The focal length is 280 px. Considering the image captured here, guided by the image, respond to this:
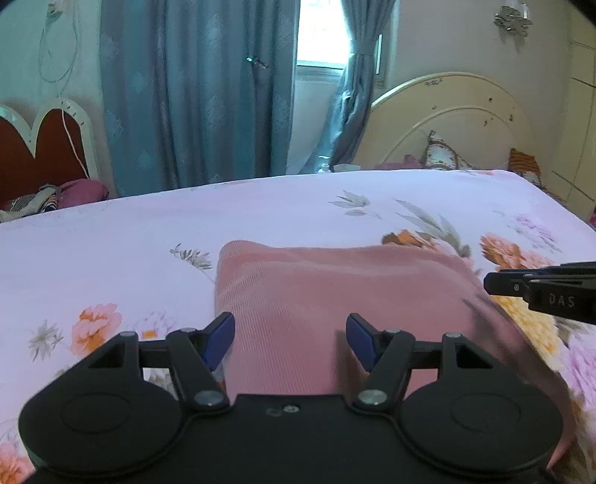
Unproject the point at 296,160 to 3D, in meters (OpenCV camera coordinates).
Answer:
(0.023, -0.444, 1.286)

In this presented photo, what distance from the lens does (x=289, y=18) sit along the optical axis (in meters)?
0.803

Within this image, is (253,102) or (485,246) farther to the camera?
(253,102)

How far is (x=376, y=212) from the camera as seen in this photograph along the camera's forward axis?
0.372m

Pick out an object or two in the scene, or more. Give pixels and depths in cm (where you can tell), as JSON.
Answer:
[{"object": "cream rounded headboard", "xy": [447, 119], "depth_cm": 123.3}, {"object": "red heart-shaped headboard", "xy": [40, 148]}, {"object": "floral bed sheet", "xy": [111, 238], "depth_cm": 31.4}, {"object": "pink ribbed garment", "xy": [335, 290]}]

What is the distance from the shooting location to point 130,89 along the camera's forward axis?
0.868 m

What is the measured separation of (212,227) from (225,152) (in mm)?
938

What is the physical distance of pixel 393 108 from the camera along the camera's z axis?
118.0 centimetres

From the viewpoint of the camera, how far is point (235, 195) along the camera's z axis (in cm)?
40.2

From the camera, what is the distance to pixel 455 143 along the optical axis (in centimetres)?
132.2

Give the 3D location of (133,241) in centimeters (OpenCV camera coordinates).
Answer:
(-20.1, -1.5, 31.2)

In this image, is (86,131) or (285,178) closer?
(285,178)

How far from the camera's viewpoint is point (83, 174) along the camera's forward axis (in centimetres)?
104.8

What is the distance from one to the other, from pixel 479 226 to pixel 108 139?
1.360 meters

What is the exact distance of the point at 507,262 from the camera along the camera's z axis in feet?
0.998

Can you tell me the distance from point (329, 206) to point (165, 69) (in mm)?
1040

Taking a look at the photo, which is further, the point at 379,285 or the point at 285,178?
the point at 285,178

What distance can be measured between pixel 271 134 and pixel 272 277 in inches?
41.37
